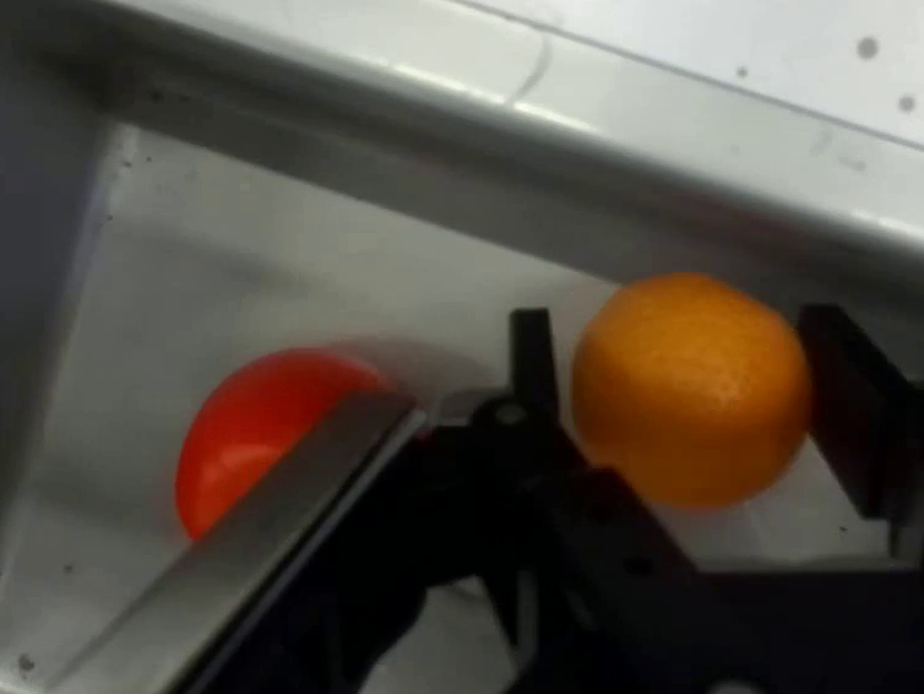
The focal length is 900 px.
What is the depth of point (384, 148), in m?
0.185
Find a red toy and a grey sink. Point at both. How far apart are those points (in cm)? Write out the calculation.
Red toy: pixel (266, 428), depth ≈ 15.7 cm
Grey sink: pixel (435, 71), depth ≈ 11.9 cm
Gap across the image ≈ 6.4 cm
Depth gap = 15.7 − 11.9 = 3.8 cm
Distance = √(gap across the image² + depth gap²) = √(6.4² + 3.8²) = 7.4 cm
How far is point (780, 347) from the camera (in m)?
0.154
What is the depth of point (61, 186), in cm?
17.9
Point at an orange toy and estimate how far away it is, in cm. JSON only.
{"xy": [693, 397], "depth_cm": 14.8}
